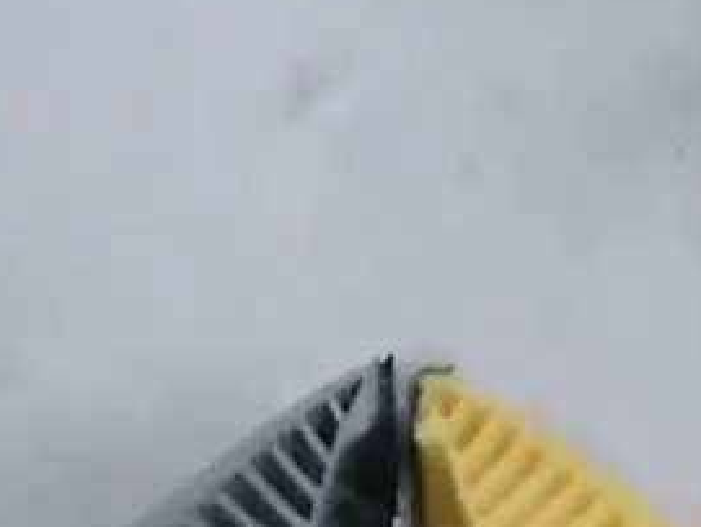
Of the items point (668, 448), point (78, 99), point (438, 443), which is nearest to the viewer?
point (438, 443)

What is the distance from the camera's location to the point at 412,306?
0.20 m

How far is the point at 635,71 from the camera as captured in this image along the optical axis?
0.691 ft

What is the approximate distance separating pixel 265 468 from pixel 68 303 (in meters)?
0.11

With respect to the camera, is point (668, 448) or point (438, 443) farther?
point (668, 448)

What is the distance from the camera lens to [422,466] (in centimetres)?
12.7

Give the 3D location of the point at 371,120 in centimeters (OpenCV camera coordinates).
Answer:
(0.4, -2.7, 22.0)

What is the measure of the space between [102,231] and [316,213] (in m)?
0.04

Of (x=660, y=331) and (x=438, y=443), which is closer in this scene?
(x=438, y=443)

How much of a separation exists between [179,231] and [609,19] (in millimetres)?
90

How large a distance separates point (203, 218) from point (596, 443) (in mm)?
84

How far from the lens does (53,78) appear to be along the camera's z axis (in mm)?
245

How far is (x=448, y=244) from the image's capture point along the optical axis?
0.661 feet

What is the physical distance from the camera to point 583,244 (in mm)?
195

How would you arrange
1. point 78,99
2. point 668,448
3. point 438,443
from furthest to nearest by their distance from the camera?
1. point 78,99
2. point 668,448
3. point 438,443

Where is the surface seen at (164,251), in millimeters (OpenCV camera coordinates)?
(-33, -2, 215)

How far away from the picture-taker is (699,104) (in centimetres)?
20.3

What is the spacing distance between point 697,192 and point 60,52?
134mm

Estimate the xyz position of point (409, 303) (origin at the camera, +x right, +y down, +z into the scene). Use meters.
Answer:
(0.010, 0.007, 0.197)

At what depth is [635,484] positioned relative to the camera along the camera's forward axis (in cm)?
17.0

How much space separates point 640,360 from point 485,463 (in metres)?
0.07

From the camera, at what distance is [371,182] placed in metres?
0.21
